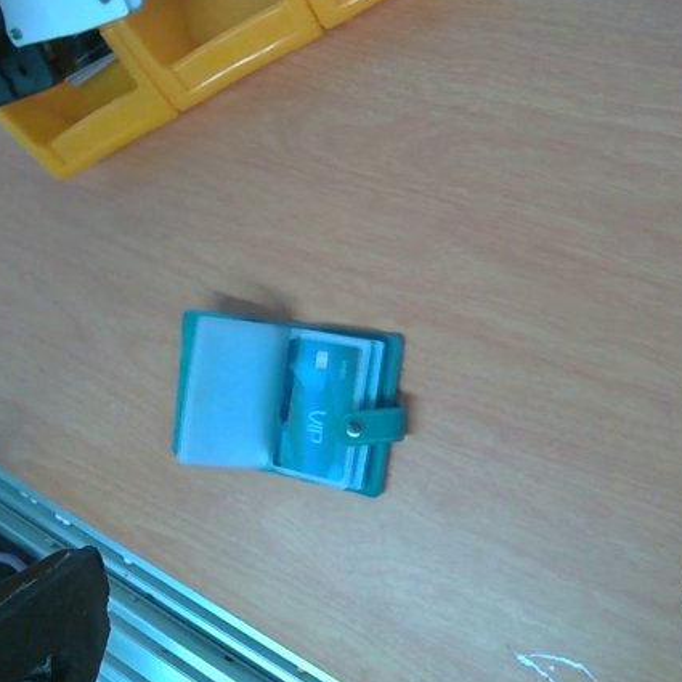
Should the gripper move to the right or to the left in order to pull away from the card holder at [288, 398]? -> right
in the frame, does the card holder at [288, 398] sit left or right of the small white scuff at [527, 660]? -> left
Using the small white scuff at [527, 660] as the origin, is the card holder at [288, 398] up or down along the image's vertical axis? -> up
